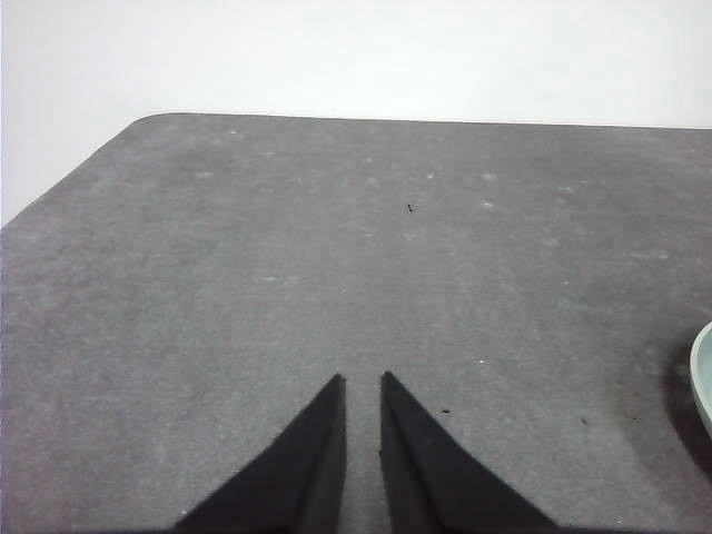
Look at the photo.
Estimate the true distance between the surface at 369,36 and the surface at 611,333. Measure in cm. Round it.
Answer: Just about 49 centimeters.
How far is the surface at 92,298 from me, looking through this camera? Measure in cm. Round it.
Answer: 35 centimeters from the camera.
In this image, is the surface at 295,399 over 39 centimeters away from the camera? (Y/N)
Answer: N
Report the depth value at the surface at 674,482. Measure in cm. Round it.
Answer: Around 24 centimeters.
